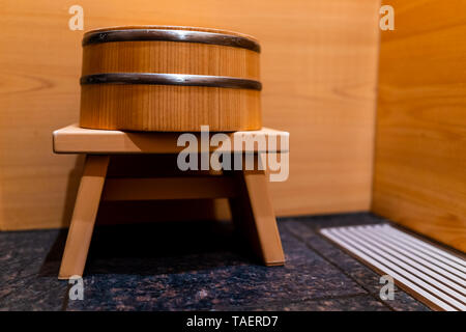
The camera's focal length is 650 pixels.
Query: Can you tell me whether the wooden bucket at (169,80) or the stool leg at (84,216) is the bigger object?
Result: the wooden bucket
Query: From the wooden bucket at (169,80), how far is the stool leg at (84,216)?
Result: 20.8 centimetres
Query: Give me the range from the camera to the stool leg at (84,216).
Result: 83.8 centimetres
